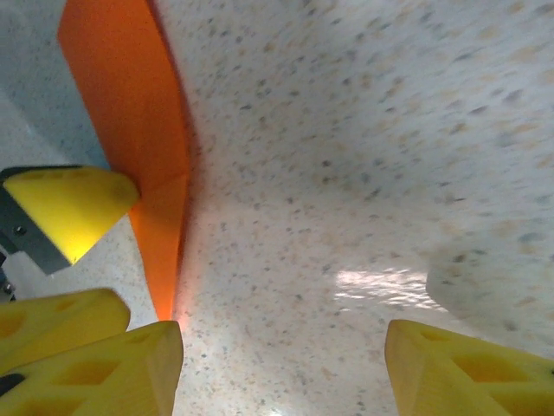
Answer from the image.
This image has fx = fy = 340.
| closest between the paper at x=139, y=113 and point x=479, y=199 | Point x=479, y=199 |
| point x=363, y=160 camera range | 0.101 m |
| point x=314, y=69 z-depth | 0.102 m |
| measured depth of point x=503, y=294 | 0.087 m |
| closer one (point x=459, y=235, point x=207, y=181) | Point x=459, y=235 |
